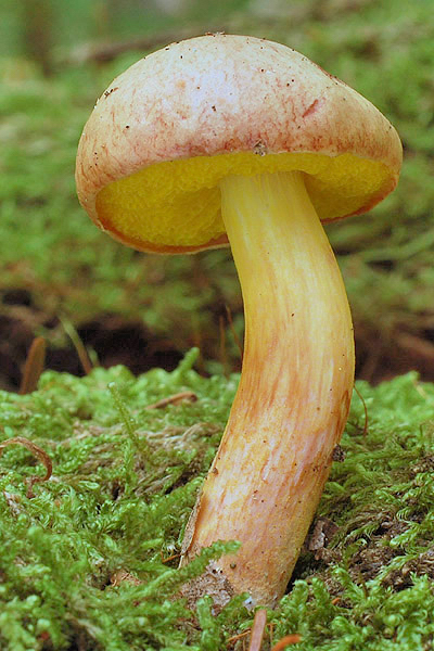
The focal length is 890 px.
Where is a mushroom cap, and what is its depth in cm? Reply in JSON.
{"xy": [226, 135], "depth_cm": 13.4}
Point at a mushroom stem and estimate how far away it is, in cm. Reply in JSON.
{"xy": [279, 386], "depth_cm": 15.0}
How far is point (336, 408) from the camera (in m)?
0.151
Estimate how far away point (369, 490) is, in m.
0.162
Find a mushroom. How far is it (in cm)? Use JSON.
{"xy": [271, 212], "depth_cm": 15.4}
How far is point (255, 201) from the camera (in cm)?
15.4
